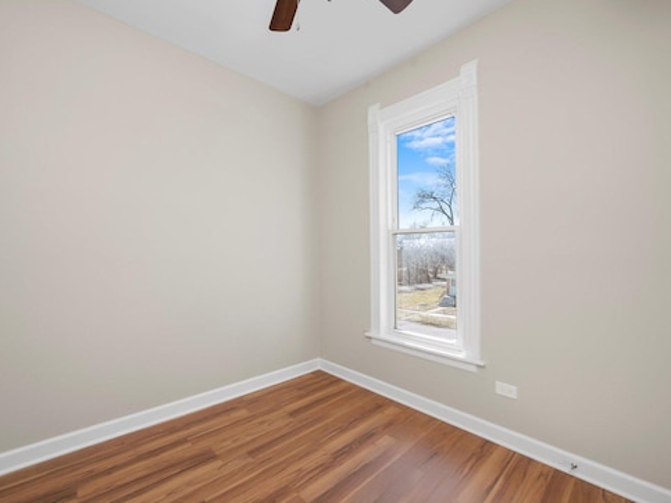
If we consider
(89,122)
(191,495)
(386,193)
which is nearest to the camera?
(191,495)

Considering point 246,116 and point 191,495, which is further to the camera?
point 246,116

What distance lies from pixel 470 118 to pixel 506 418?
2077 millimetres

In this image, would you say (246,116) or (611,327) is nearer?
(611,327)

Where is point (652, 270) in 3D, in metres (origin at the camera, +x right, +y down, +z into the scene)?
(1.59, 0.10, 1.65)

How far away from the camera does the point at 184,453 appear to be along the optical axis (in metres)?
2.02

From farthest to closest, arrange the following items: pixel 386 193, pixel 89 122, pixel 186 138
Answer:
1. pixel 386 193
2. pixel 186 138
3. pixel 89 122

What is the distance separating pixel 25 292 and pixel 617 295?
11.1 feet

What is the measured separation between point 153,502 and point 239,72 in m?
3.19

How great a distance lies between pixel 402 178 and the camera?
2.96 m

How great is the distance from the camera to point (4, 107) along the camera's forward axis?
71.2 inches

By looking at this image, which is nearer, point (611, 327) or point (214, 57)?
point (611, 327)

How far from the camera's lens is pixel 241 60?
272 cm

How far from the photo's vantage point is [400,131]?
2901mm

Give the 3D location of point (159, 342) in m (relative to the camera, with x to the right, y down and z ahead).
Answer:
(-1.35, 0.70, 2.40)

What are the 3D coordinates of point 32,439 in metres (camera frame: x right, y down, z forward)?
(-1.84, 1.14, 1.88)

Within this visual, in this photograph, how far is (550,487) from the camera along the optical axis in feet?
5.76

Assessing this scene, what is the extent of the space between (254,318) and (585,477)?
255 cm

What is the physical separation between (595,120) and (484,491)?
2.12 metres

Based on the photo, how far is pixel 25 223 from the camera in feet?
6.12

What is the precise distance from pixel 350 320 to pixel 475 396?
4.33 feet

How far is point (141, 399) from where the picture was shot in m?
2.30

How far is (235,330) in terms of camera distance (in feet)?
9.36
